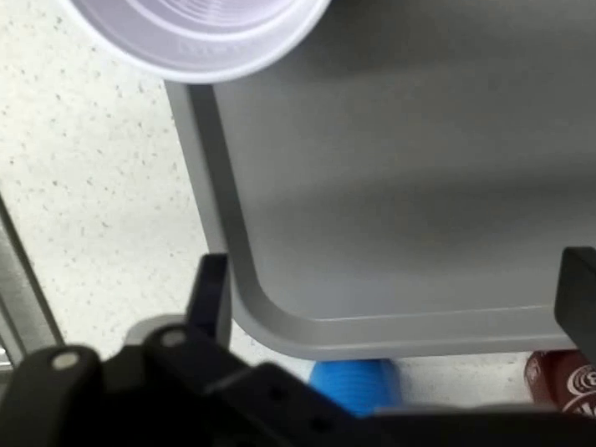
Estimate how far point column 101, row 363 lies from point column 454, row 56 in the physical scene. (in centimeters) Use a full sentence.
The distance separating point column 454, row 56 and point column 101, row 363 is roughly 23.9 cm.
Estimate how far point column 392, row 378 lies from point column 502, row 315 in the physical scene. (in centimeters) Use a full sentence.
The distance separating point column 502, row 315 and point column 392, row 378 is roughly 7.8 cm.
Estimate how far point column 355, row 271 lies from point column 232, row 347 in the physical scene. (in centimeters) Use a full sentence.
The distance separating point column 232, row 347 and point column 355, row 271 is roughly 10.1 cm.
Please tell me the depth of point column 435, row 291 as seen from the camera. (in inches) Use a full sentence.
The camera is separated from point column 435, row 291 by 14.2 in.
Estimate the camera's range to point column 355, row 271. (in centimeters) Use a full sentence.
Point column 355, row 271 is at a depth of 36.1 cm.
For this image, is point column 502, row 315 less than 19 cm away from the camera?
No
